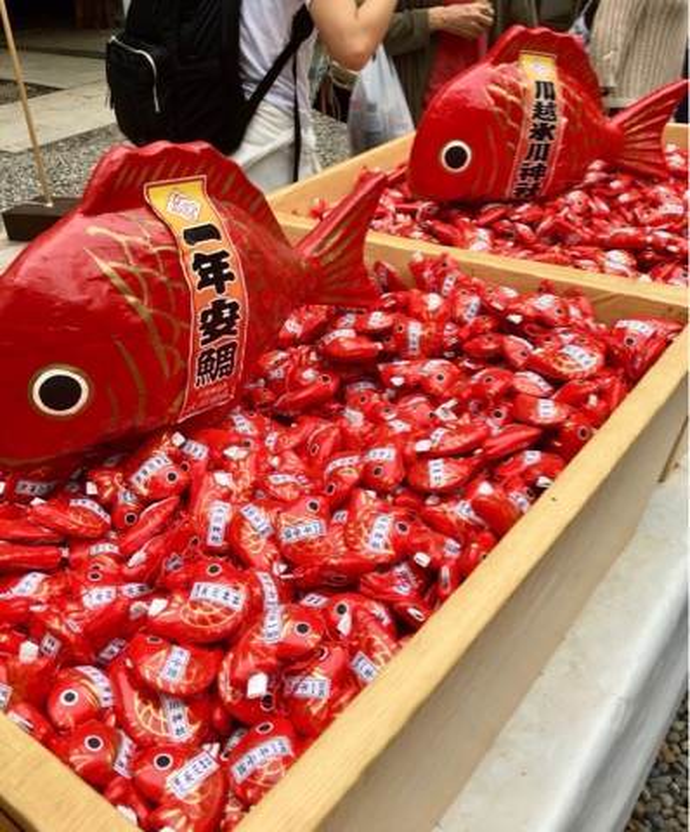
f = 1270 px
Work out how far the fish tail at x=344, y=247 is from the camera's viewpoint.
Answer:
About 138.9 cm from the camera.
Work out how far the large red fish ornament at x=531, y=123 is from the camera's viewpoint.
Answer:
About 168.2 cm from the camera.
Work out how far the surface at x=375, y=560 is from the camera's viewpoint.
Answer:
About 114.8 cm from the camera.
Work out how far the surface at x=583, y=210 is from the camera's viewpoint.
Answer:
About 175.3 cm from the camera.
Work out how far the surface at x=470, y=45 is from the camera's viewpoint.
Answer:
About 216.9 cm from the camera.
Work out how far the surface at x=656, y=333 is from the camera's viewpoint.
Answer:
About 136.2 cm from the camera.
